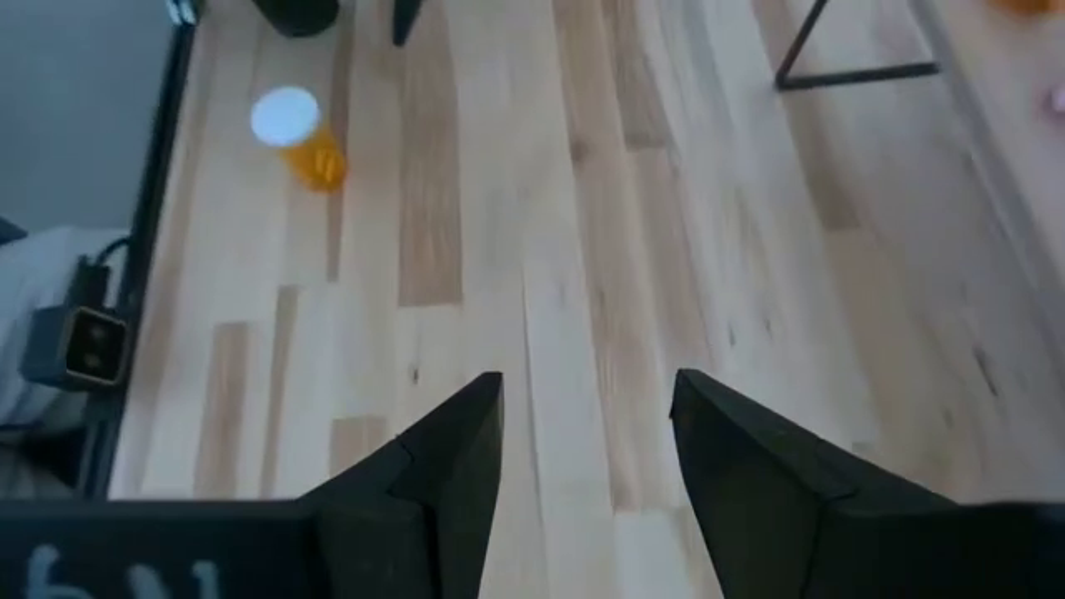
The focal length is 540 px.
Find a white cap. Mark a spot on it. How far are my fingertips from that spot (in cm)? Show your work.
Where the fingertips would meet: pixel (592, 392), depth: about 10.9 cm
White cap: pixel (287, 115), depth: about 36.4 cm
Forward = object depth - fingertip depth = 36.4 - 10.9 = 25.5 cm
Right of the fingertips: about -18.3 cm
Down from the fingertips: about -14.5 cm
Total distance = sqrt(forward^2 + right^2 + down^2) = sqrt(25.5^2 + (-18.3)^2 + (-14.5)^2) = 34.6 cm
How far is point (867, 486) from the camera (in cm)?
6.0
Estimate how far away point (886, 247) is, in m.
0.38
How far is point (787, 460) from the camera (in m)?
0.07
